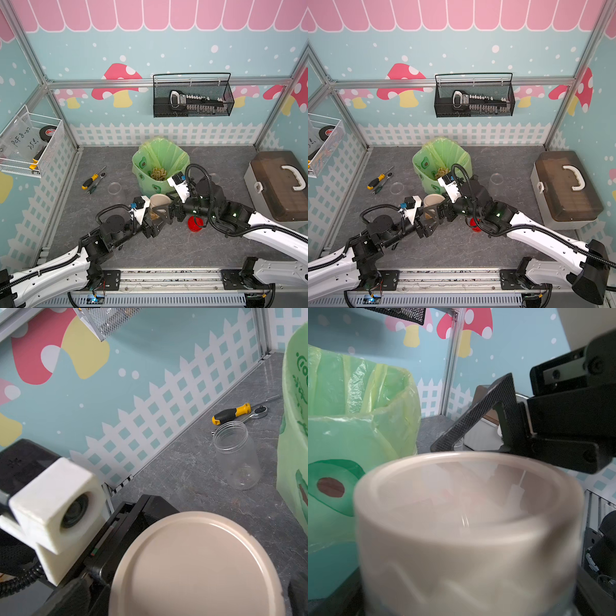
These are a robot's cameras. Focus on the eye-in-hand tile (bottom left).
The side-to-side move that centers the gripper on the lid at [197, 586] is 6 millimeters right.
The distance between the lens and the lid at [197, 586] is 99 millimeters.
